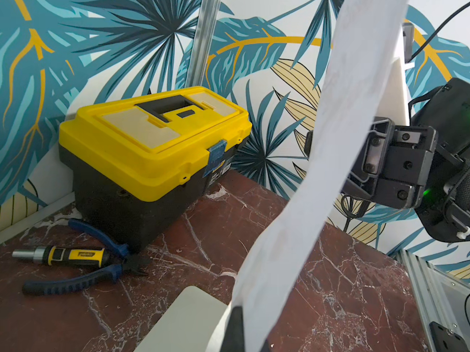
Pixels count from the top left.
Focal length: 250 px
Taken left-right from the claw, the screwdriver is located 26.6 centimeters left.
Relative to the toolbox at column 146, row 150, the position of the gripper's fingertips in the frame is lower.
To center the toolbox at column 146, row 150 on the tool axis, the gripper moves 13.1 centimeters left and 3.2 centimeters down.
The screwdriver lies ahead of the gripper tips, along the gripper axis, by 19.3 centimeters.
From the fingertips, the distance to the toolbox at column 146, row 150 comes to 28.1 centimeters.
